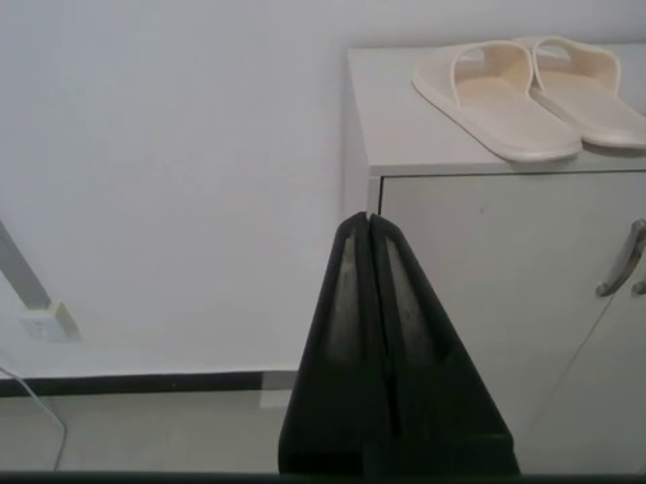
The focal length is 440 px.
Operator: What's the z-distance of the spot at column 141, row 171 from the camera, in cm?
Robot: 69.3 cm from the camera.
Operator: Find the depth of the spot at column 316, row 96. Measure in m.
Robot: The camera is 0.628 m from the spot at column 316, row 96.
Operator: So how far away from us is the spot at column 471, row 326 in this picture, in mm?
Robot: About 488 mm.
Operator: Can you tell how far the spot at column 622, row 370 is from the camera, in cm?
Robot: I'd estimate 56.6 cm.
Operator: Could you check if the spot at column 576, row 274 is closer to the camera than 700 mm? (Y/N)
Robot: Y.
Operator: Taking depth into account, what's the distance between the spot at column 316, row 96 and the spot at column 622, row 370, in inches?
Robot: I get 21.9 in.
